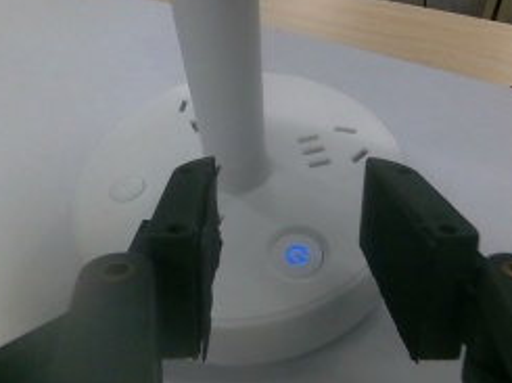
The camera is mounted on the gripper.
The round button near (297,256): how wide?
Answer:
about 1.4 centimetres
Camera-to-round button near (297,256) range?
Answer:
about 12.8 centimetres
